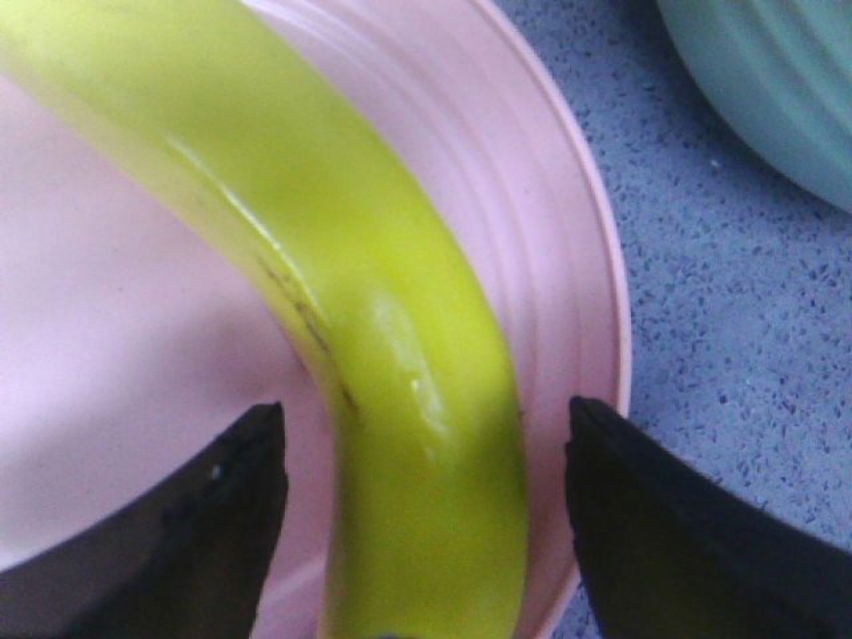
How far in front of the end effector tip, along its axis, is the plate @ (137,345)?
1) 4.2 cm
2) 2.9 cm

2

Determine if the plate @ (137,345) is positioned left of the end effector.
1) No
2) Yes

2

